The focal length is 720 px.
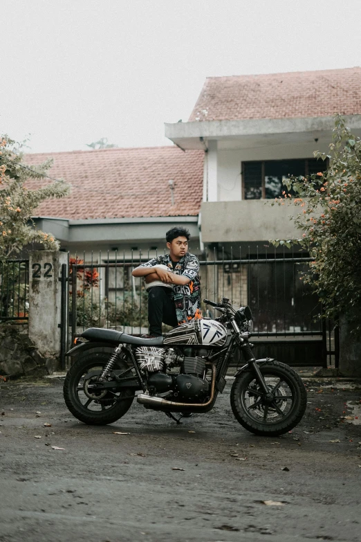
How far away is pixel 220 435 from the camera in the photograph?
6316mm

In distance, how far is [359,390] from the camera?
9.55 meters

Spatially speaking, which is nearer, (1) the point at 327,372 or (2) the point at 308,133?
(1) the point at 327,372

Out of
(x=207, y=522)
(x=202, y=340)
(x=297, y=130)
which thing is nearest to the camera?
(x=207, y=522)

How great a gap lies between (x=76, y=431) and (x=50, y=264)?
5664 millimetres

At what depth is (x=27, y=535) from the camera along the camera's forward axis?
11.1 ft

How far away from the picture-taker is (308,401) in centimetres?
848

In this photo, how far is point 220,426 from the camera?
6.85 m

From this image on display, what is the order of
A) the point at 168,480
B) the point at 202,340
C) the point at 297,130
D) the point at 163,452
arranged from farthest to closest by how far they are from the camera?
the point at 297,130 > the point at 202,340 > the point at 163,452 > the point at 168,480

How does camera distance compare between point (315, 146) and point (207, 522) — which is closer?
point (207, 522)

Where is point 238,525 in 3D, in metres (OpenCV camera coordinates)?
(0.29, 1.27, 3.62)

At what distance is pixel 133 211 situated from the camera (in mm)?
21375

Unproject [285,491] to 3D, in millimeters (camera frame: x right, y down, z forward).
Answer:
(631, 1316, 4316)

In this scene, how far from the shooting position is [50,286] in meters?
11.6

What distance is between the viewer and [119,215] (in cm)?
2114

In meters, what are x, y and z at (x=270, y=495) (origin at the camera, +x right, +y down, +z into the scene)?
(0.52, 1.31, 4.21)

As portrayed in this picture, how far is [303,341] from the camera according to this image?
1116 cm

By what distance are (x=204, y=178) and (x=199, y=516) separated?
1713 centimetres

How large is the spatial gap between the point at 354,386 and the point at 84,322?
15.4ft

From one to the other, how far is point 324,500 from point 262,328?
519 inches

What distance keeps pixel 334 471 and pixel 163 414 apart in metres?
2.77

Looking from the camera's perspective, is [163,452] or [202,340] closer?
[163,452]

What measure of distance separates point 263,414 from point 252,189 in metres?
14.0
